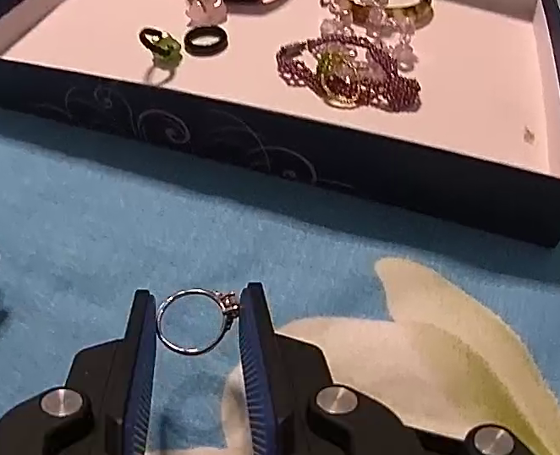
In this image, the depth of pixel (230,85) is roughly 23 centimeters.
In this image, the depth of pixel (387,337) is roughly 15 centimeters.
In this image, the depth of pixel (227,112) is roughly 18 centimeters.
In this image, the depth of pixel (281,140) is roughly 18 centimeters.
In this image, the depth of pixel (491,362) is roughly 14 centimeters.
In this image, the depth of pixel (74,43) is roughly 26 centimeters.
